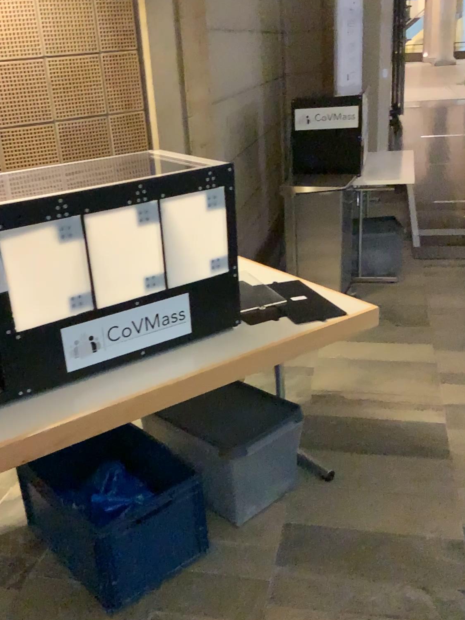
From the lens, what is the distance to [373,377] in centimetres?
328

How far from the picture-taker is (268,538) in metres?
2.26

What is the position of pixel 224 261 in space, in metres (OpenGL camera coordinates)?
(-0.02, 0.14, -2.01)

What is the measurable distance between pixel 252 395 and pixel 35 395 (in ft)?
3.27

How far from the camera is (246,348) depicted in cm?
196

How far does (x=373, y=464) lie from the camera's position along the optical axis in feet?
8.63

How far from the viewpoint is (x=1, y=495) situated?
253cm

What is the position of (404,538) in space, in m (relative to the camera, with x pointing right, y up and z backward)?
(0.58, -0.76, -2.22)

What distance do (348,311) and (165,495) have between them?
825 millimetres

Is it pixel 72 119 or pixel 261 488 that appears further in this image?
pixel 72 119

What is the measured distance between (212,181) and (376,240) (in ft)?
10.00

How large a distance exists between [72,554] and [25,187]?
3.84 feet

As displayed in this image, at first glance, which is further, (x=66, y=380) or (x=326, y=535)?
(x=326, y=535)

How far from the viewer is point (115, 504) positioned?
2019 millimetres

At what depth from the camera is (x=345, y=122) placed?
4.36 metres

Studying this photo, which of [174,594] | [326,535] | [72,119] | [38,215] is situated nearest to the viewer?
[38,215]

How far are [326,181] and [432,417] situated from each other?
1.99 meters

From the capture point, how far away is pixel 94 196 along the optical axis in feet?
5.57

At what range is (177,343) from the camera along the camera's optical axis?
1.99 metres

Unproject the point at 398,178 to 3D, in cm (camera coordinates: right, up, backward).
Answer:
(116, 92, -466)

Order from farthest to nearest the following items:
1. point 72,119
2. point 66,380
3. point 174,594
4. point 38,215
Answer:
point 72,119 > point 174,594 > point 66,380 > point 38,215

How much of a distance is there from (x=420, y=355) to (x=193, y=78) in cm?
179

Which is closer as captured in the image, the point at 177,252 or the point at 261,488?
the point at 177,252
